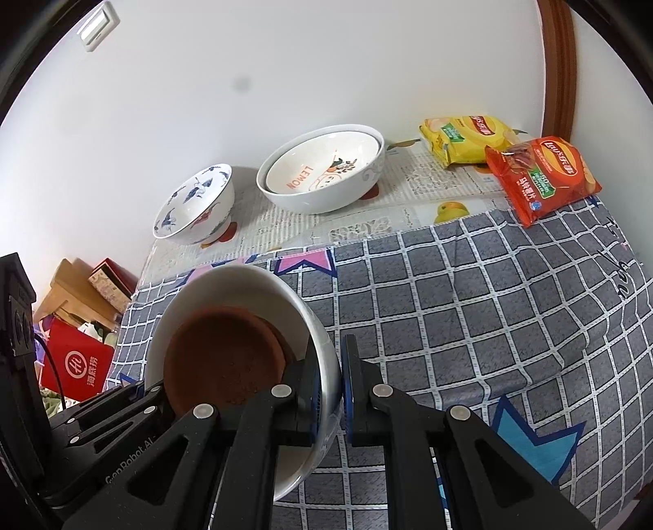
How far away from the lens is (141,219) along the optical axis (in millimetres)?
498

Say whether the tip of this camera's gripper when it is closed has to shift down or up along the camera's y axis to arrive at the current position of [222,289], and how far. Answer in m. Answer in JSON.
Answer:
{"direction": "up", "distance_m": 0.030}

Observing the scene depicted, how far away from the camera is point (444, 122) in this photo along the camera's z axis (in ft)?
1.044

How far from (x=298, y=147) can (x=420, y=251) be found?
284 millimetres

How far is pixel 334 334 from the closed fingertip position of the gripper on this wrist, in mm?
125

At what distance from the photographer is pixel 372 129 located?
0.338m

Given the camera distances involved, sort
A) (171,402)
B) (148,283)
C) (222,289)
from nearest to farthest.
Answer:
(171,402)
(222,289)
(148,283)

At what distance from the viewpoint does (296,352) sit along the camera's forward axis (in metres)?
0.128

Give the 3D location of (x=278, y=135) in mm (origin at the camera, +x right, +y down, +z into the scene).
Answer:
(-98, -262, 401)

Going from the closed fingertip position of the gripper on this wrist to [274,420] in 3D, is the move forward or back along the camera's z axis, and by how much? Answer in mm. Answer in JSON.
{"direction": "back", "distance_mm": 62}

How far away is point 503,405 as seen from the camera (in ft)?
0.532

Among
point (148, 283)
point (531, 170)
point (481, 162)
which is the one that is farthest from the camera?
point (148, 283)

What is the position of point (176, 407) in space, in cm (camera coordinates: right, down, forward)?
(-8.1, 6.8, 10.0)

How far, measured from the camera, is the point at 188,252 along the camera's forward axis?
1.388 feet

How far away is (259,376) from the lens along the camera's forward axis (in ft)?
0.394

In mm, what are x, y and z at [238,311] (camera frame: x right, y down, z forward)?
(-47, 17, 120)

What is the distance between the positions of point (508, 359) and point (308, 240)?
27.0 cm

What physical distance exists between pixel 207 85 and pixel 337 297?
41.8 centimetres

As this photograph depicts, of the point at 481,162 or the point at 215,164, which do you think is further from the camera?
the point at 215,164

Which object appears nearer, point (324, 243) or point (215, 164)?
point (324, 243)

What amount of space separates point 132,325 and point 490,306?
0.561m

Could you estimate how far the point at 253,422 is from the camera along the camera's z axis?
0.062 meters

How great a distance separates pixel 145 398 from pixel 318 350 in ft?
0.325

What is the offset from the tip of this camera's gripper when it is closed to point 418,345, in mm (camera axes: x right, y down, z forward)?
(81, 28, 93)

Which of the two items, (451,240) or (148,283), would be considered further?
(148,283)

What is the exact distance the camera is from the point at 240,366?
12.6 centimetres

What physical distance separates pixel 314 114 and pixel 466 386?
45.3cm
